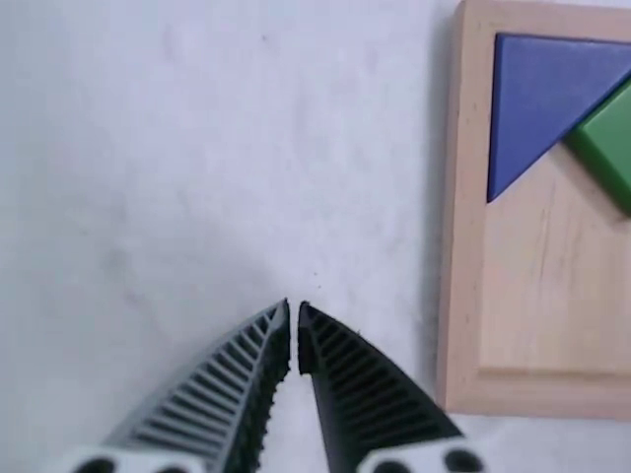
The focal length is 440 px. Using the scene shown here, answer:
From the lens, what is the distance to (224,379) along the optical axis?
0.312 ft

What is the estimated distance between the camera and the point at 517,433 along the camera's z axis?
0.139 metres

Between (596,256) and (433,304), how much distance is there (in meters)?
0.052

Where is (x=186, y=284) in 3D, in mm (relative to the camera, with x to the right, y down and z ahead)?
(-39, 14, 137)

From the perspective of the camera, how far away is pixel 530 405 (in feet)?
0.452

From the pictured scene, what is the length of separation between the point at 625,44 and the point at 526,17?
0.098 ft

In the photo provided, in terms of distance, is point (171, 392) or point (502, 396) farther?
point (502, 396)

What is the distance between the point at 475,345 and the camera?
0.134 m

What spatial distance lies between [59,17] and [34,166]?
4.6cm

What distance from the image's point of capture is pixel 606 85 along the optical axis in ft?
0.418

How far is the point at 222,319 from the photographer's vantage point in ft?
0.450

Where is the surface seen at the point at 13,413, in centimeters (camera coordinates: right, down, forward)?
(-9.3, 5.4, 13.7)

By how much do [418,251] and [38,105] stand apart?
0.124 metres

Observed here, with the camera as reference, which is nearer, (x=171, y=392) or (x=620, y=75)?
(x=171, y=392)

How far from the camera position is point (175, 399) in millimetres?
89

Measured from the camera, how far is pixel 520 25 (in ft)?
0.418

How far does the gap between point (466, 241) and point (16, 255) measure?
0.135m

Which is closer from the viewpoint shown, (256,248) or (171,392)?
(171,392)

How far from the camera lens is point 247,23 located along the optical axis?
0.444 ft

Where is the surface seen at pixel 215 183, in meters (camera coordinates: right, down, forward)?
(-0.031, -0.016, 0.136)

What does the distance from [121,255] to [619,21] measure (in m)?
0.163
